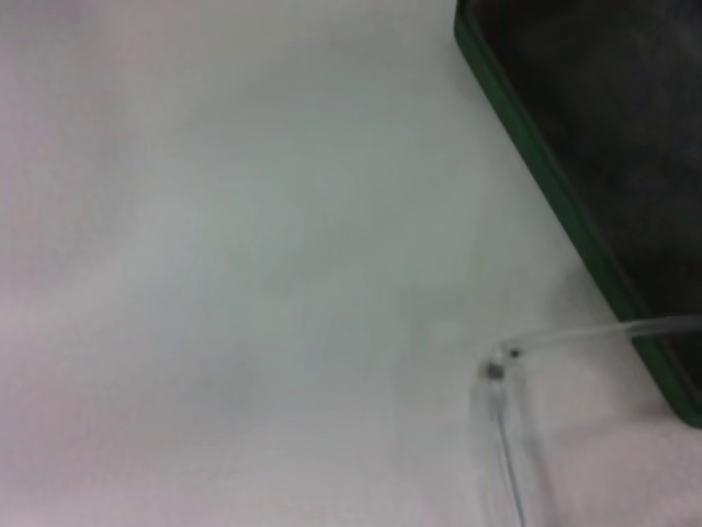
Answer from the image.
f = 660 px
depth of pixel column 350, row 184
9.4 inches

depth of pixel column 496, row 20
9.7 inches

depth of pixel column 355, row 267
9.1 inches

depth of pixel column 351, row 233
9.2 inches

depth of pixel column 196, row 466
8.4 inches

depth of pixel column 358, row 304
9.0 inches

